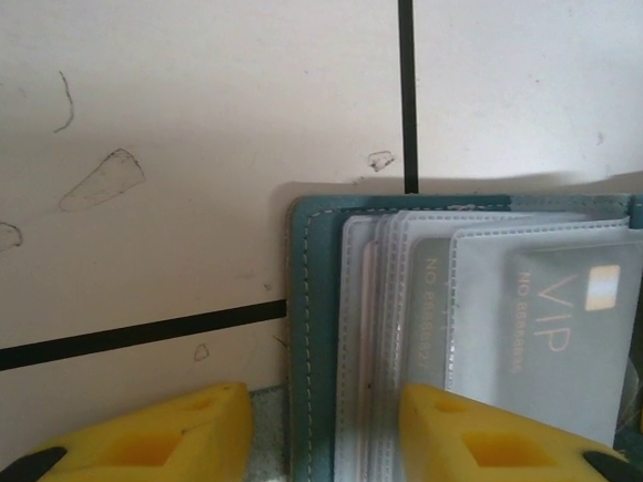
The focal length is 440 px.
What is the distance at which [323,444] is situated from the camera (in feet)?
0.315

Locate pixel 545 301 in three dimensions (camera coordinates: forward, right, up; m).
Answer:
(0.104, 0.053, -0.014)

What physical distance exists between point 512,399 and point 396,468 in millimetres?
33

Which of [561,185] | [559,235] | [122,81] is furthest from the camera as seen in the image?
[561,185]

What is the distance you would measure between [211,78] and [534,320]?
8.9cm

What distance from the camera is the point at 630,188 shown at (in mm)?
133

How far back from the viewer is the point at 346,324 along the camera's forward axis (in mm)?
92

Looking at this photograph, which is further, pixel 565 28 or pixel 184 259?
pixel 565 28

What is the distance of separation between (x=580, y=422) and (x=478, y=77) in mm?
93

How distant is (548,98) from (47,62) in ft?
0.377

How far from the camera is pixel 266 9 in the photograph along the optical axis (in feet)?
0.281

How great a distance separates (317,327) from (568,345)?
6.4cm

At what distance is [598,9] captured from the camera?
0.119 metres

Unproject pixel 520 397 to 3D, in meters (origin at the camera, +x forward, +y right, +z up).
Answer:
(0.106, 0.049, -0.038)

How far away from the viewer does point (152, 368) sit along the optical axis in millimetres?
86

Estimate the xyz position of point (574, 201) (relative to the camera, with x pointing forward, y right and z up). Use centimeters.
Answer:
(11.3, 6.5, 1.0)

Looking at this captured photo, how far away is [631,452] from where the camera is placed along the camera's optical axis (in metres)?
0.124

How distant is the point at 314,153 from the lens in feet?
0.305

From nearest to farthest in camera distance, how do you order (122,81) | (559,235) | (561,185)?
(122,81)
(559,235)
(561,185)

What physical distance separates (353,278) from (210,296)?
29 mm

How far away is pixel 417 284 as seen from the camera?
9.2 centimetres

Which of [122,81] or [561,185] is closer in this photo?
[122,81]

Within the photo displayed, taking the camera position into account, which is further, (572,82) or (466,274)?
(572,82)
